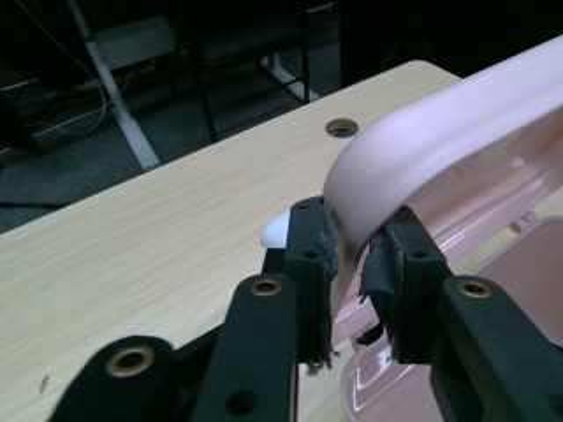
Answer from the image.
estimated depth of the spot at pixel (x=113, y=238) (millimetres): 462
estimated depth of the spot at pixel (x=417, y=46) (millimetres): 1392
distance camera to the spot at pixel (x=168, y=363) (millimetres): 57
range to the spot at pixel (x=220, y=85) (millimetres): 1930
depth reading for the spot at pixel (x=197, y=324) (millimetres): 376
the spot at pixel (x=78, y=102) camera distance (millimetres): 1900
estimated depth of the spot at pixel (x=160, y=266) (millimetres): 427
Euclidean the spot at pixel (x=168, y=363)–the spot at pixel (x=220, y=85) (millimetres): 2001
